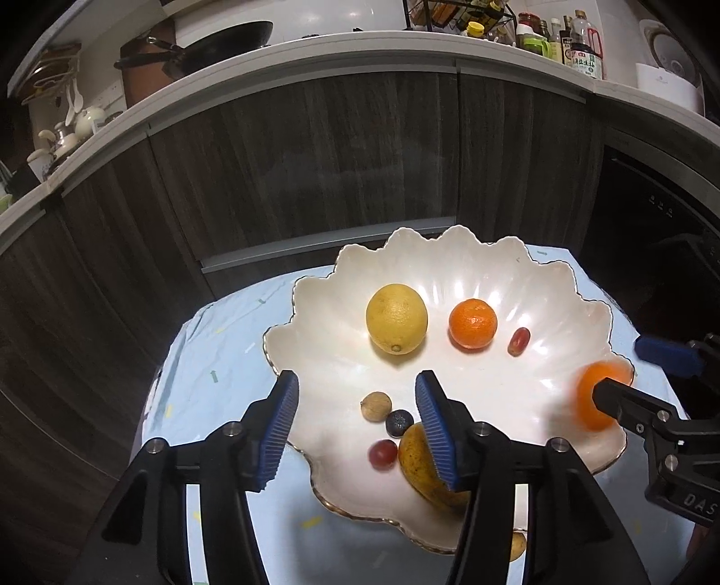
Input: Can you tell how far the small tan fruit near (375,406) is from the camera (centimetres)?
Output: 19.1 centimetres.
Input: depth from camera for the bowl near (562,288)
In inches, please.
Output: 8.3 inches.
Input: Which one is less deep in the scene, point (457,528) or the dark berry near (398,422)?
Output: Point (457,528).
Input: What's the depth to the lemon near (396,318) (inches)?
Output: 8.4 inches.
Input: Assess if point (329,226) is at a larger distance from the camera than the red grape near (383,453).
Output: Yes.
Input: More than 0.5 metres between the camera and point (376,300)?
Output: No.
